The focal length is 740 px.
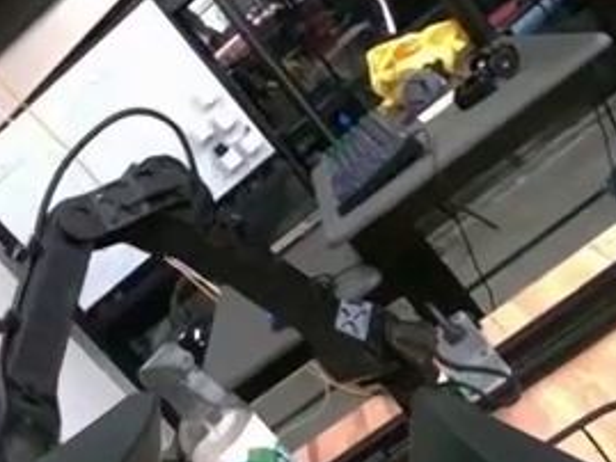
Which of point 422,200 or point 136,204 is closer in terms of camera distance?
point 136,204

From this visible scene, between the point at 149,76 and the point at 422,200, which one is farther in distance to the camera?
the point at 149,76

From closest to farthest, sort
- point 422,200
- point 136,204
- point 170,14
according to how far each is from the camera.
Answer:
point 136,204
point 422,200
point 170,14

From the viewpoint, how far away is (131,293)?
351.5 cm

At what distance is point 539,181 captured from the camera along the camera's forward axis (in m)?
3.511

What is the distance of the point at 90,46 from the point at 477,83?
8.529 feet

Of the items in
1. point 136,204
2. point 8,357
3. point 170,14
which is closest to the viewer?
point 8,357

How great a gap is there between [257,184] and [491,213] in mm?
1082

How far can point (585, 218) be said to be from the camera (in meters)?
2.935

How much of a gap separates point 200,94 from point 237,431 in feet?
9.543

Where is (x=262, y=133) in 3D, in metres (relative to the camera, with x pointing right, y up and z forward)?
(-0.219, 0.438, 3.436)

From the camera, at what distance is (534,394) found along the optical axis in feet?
2.392

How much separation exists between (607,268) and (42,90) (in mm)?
3106

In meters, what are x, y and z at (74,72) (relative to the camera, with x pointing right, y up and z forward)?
(-1.076, 0.728, 3.381)

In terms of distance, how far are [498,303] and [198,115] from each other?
155.8 centimetres

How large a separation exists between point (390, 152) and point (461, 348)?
44.5cm

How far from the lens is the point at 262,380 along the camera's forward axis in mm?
1135

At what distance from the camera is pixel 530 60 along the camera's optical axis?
1.191 metres

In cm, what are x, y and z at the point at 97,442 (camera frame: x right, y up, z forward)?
(-2.4, -2.4, 8.0)

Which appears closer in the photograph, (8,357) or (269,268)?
(8,357)

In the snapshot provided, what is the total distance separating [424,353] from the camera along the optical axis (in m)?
0.741

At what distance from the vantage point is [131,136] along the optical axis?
3447 millimetres

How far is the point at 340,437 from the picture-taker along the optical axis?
874 mm
